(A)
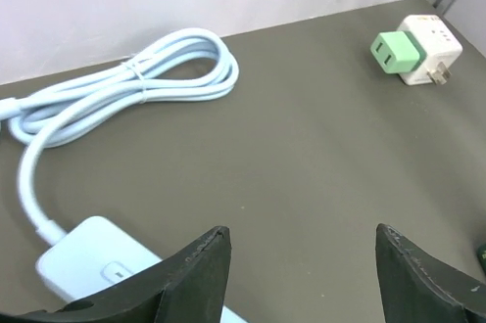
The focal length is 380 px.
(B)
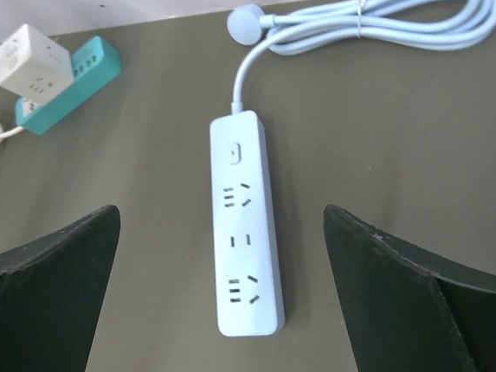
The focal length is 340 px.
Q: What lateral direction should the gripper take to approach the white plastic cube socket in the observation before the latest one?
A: Right
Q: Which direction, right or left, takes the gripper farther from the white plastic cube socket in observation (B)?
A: Right
